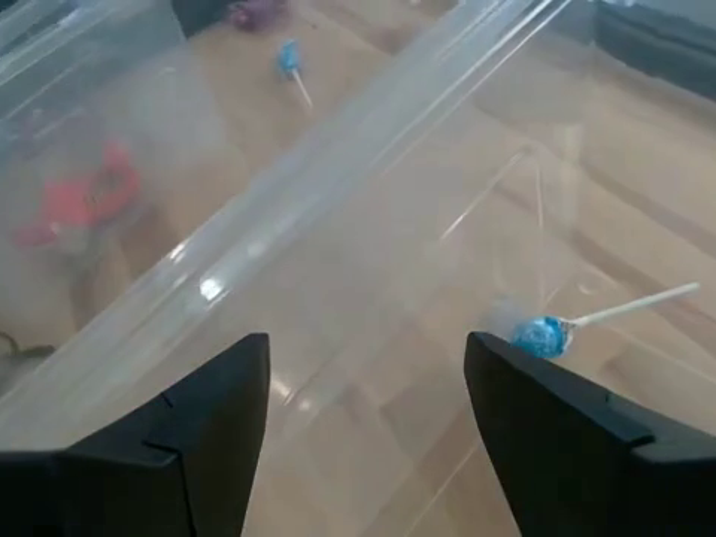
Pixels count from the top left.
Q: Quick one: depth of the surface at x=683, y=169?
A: 11.1 inches
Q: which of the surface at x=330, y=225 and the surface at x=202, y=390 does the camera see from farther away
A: The surface at x=330, y=225
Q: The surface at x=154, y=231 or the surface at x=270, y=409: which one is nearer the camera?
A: The surface at x=270, y=409
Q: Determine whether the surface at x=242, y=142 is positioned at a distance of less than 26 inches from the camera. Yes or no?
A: Yes
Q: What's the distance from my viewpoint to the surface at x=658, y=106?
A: 12.3 inches
